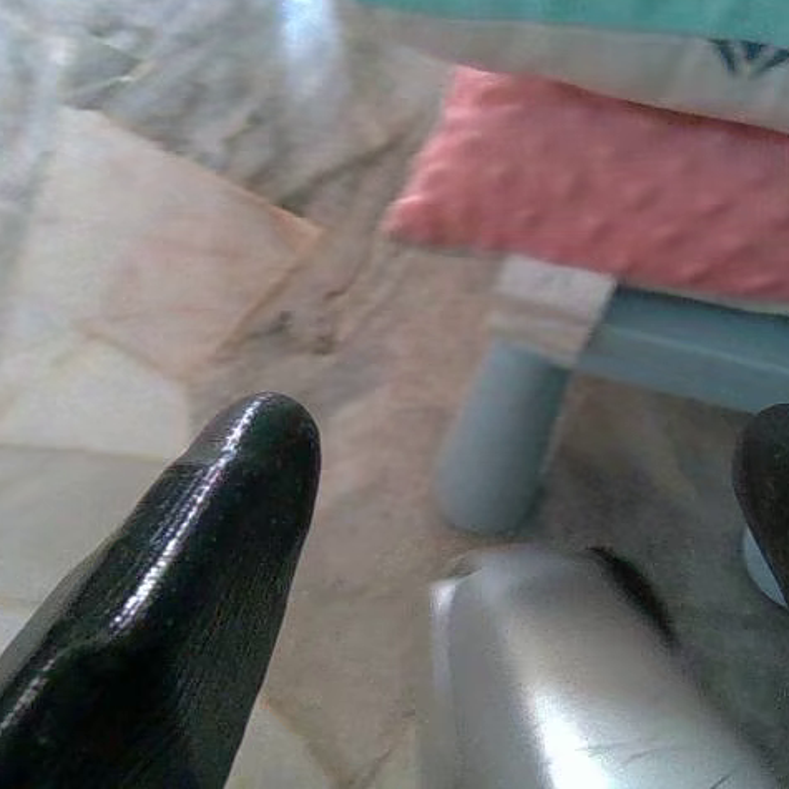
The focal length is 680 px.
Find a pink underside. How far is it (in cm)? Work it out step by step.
Location: (557, 173)
Endpoints: (699, 291), (731, 123)
Span in pixels = √((731 − 699)² + (291 − 123)²) = 171 px
Physical span ≈ 6.6 cm
Distance from the camera = focal length × physical span / span in pixels = 680 × 6.6 / 171 = 26.2 cm
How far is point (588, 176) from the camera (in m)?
0.271
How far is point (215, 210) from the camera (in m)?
0.743
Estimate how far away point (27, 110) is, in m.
0.788
